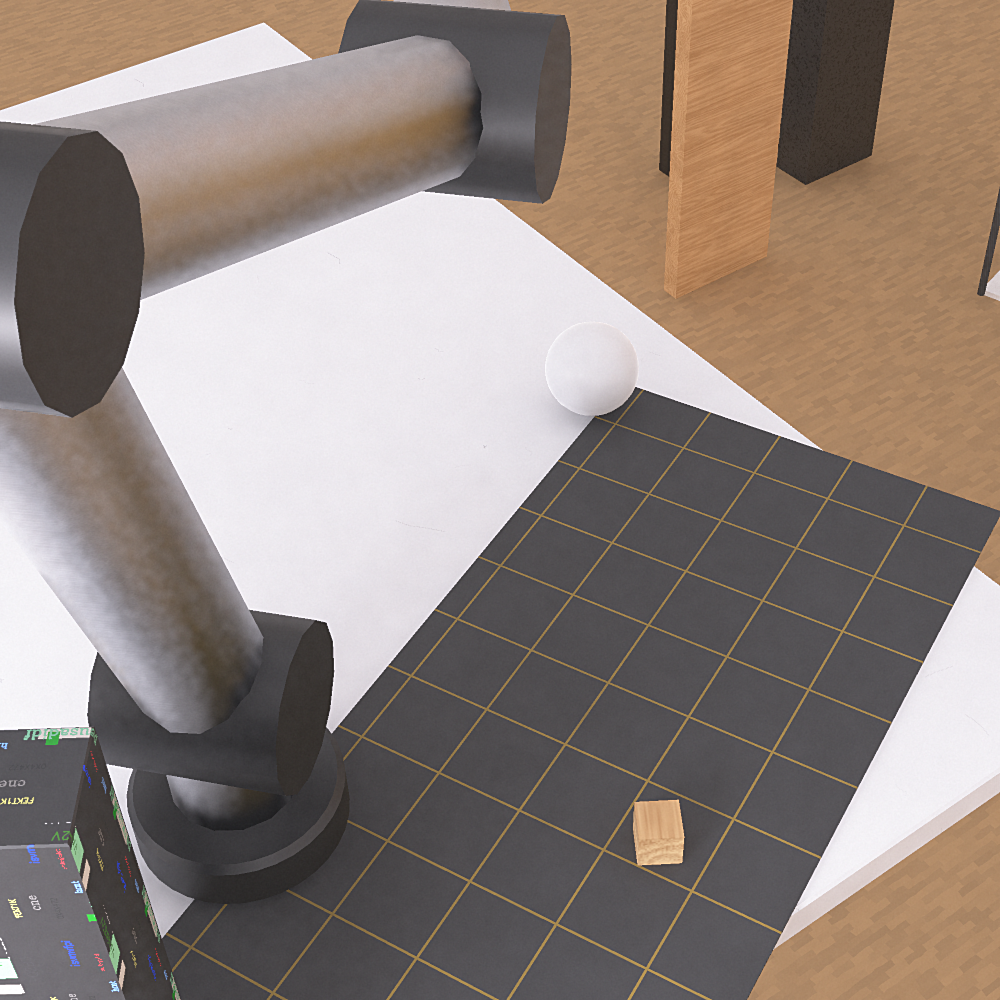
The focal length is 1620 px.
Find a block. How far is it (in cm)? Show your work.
Pixel: (658, 832)
Opposite edges: (656, 801), (660, 863)
Apparent size = sqrt((660 - 656)^2 + (863 - 801)^2) = 62 px
True size ≈ 3.4 cm
Depth = focal length * true size / apparent size = 1620 * 3.4 / 62 = 88.8 cm
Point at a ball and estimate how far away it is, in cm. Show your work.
Pixel: (592, 368)
Opposite edges: (545, 369), (638, 369)
Apparent size = 638 - 545 = 93 px
True size ≈ 6.5 cm
Depth = focal length * true size / apparent size = 1620 * 6.5 / 93 = 113.2 cm
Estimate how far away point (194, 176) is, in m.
0.589
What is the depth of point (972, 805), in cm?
93.7
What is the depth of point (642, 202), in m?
3.007
